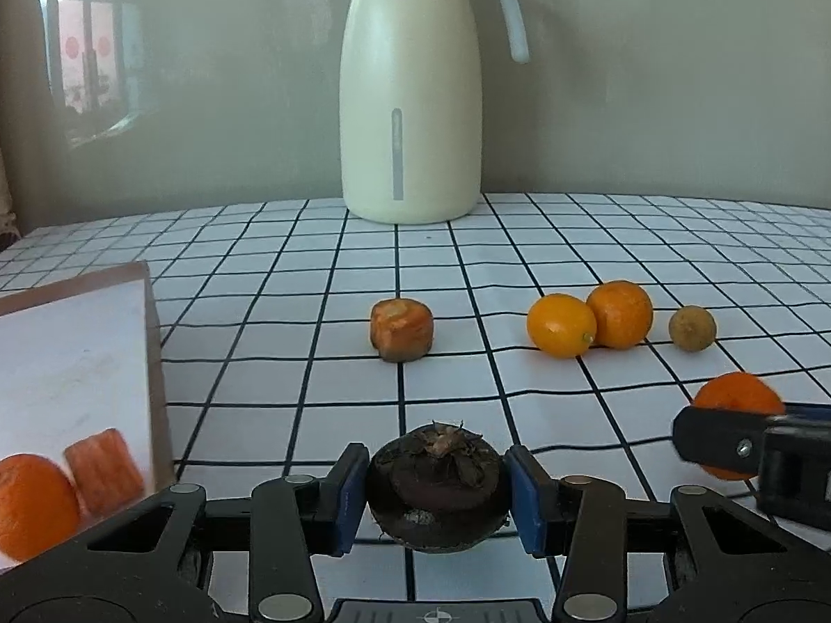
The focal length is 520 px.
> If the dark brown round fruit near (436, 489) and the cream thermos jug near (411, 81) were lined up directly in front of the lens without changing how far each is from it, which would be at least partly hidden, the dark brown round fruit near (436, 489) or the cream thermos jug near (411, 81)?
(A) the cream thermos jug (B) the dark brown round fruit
(A)
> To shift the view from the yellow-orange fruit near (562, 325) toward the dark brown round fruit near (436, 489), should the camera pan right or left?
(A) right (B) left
(B)
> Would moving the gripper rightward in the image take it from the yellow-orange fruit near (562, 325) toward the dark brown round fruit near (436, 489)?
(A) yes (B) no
(B)
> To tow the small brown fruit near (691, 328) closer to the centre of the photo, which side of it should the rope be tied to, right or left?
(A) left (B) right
(A)
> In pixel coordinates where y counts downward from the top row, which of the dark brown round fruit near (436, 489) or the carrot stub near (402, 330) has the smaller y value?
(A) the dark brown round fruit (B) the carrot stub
(B)
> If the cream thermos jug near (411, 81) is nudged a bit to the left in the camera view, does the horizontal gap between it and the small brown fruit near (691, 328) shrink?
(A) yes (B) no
(B)
